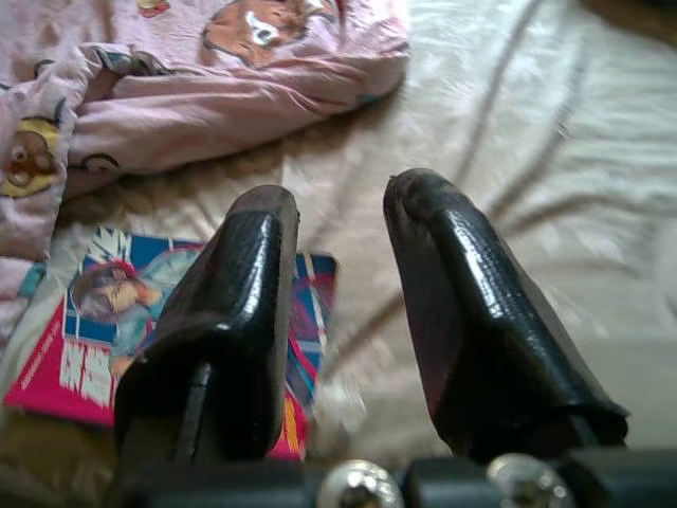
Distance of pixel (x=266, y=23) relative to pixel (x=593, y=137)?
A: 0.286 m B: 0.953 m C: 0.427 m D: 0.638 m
C
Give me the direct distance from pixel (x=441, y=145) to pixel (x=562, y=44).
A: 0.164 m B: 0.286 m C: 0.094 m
B
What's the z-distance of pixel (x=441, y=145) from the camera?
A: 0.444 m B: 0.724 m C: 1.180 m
A
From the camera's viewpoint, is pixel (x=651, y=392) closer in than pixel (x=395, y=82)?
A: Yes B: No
A
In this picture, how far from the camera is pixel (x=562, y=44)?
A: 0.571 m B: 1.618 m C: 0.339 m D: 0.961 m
A
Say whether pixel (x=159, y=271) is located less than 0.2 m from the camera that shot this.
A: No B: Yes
A
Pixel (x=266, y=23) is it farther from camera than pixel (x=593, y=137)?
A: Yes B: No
A
